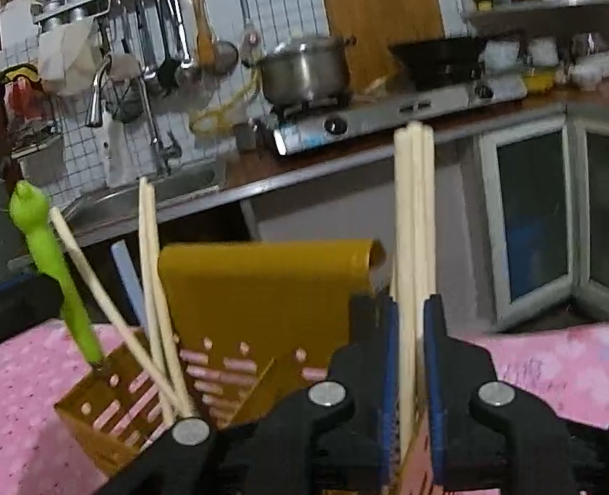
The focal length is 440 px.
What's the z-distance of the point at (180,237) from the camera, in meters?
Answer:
1.060 m.
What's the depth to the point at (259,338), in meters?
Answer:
0.190 m.
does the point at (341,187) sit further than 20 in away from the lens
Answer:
Yep.
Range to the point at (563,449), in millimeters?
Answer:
60 mm.
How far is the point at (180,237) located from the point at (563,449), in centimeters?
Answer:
106.0 cm.
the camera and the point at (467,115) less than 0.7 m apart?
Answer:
Nope.
